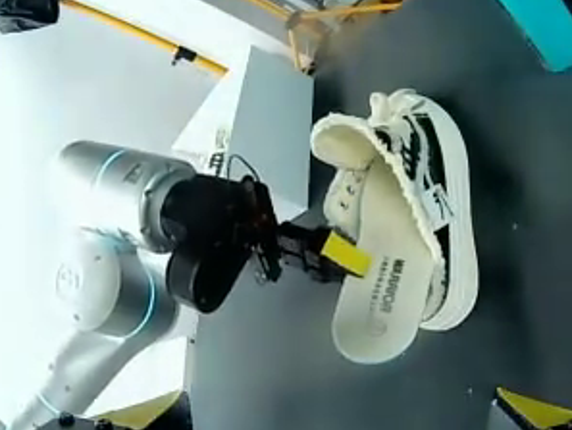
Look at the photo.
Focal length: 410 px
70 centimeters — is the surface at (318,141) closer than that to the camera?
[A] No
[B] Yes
[B]

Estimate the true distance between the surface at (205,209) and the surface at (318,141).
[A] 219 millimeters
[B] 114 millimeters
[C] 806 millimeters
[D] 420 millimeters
[B]

